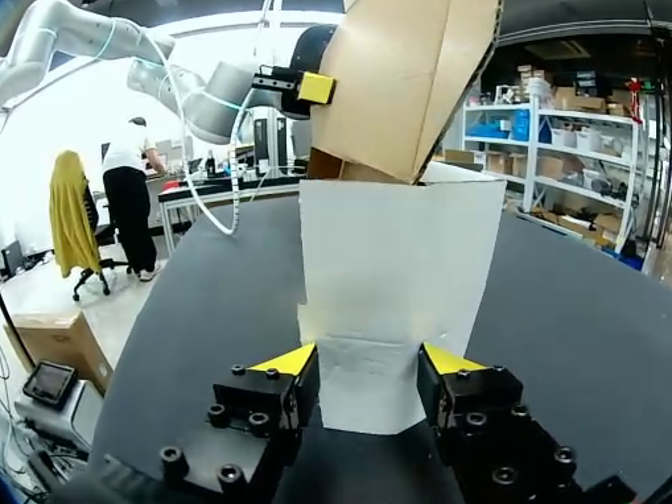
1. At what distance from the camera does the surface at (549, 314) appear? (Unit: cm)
20.9
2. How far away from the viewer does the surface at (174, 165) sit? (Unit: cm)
261.8
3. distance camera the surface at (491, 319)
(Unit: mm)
217
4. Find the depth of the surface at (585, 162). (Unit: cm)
173.3
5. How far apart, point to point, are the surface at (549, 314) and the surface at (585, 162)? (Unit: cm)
276.5
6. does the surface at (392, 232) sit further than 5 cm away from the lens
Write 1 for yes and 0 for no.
1
